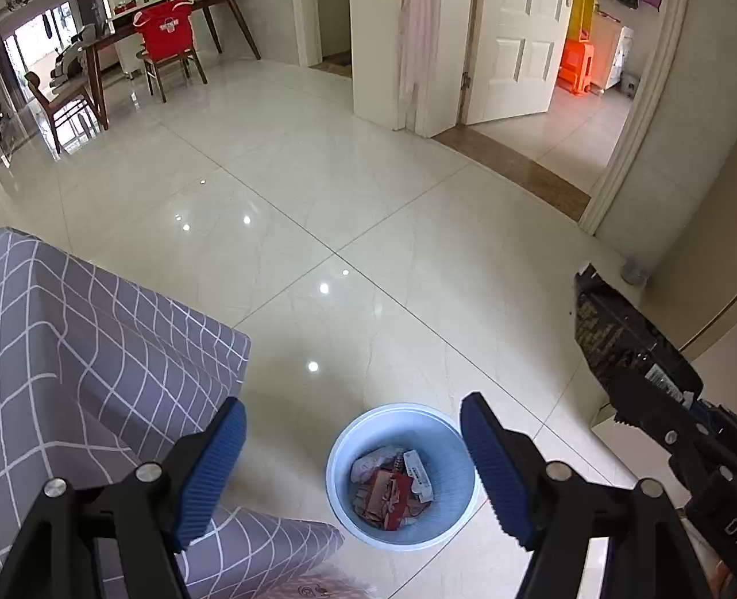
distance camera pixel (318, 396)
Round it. 33 inches
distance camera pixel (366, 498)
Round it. 26 inches
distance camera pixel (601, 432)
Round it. 29 inches
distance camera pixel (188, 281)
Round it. 41 inches
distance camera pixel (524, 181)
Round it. 54 inches
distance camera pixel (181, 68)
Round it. 95 inches
